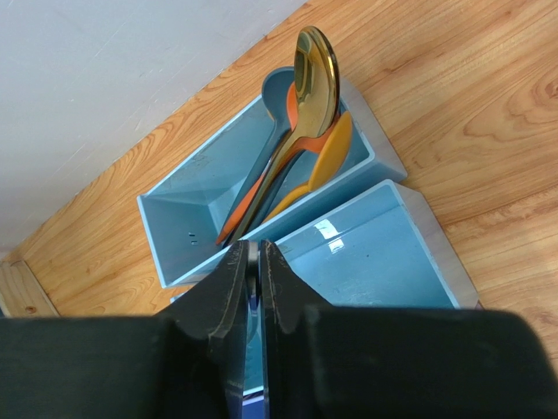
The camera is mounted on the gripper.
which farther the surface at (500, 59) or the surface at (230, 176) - The surface at (230, 176)
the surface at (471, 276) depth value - 9.1 inches
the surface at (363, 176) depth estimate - 8.1 inches
